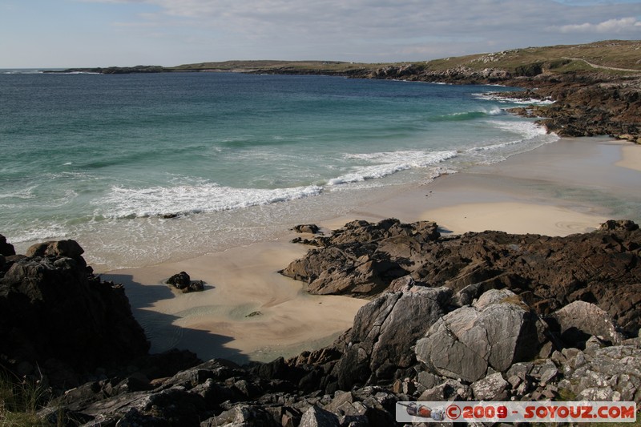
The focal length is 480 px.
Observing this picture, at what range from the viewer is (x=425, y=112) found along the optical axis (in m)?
61.3

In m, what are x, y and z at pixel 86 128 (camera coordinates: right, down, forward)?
(-21.01, -7.61, 42.72)

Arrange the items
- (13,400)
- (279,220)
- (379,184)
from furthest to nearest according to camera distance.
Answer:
1. (379,184)
2. (279,220)
3. (13,400)

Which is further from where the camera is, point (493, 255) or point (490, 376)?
point (493, 255)

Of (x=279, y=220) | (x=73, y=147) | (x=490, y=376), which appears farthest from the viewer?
(x=73, y=147)

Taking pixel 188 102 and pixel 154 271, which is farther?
pixel 188 102

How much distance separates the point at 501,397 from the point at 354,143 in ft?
108

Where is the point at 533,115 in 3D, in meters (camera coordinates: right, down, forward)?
(25.54, -11.74, 57.22)

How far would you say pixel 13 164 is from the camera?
2894 centimetres

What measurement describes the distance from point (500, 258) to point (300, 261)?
20.0ft

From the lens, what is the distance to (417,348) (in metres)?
8.58

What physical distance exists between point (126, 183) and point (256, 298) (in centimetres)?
1500

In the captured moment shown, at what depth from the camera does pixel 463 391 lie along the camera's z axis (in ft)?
24.3

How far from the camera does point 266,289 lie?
48.2ft

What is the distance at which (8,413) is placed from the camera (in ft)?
17.4

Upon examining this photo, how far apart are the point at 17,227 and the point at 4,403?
51.2 ft

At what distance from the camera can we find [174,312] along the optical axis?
43.8ft

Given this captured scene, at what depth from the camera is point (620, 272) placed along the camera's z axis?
12.0 metres

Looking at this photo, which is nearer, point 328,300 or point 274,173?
point 328,300

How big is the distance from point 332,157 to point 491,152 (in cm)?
1227

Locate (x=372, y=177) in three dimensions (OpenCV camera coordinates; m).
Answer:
(3.03, -2.11, 27.94)

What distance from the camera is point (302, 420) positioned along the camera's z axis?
6246 mm

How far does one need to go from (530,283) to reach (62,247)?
1258 cm
